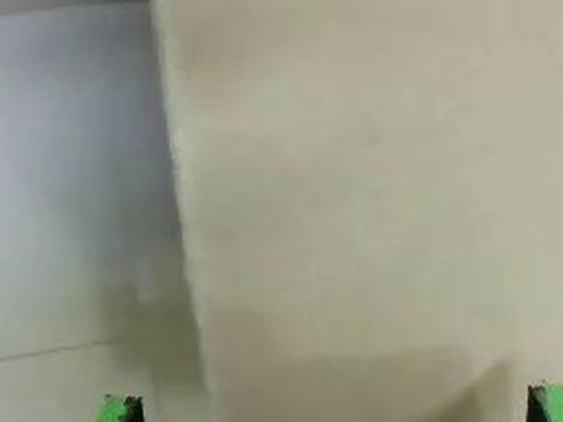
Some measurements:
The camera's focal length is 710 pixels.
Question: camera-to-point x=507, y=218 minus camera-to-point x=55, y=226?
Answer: -8.7 cm

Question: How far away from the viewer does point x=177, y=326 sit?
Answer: 26.0 cm

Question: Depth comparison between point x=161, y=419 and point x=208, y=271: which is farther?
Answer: point x=161, y=419

